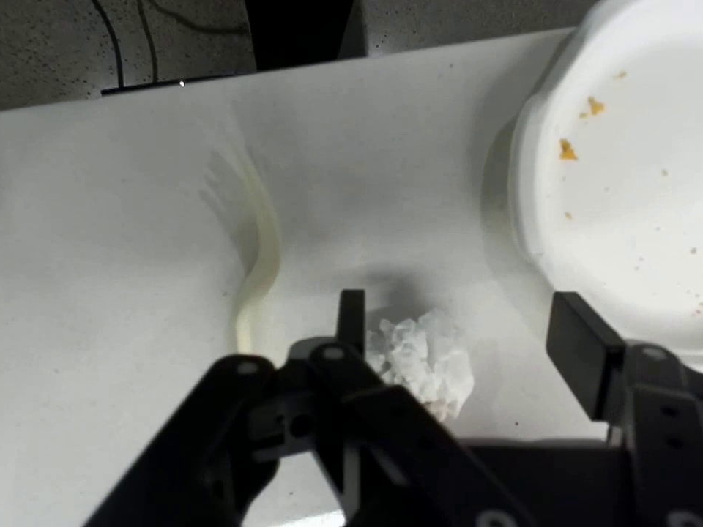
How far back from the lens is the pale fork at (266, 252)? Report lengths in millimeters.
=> 183
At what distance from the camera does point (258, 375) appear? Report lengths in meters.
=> 0.113
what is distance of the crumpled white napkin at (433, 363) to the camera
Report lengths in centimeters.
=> 17.0
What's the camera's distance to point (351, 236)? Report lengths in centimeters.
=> 18.9
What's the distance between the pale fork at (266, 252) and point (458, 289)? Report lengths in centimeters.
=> 7.0
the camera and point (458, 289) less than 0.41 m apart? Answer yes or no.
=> yes
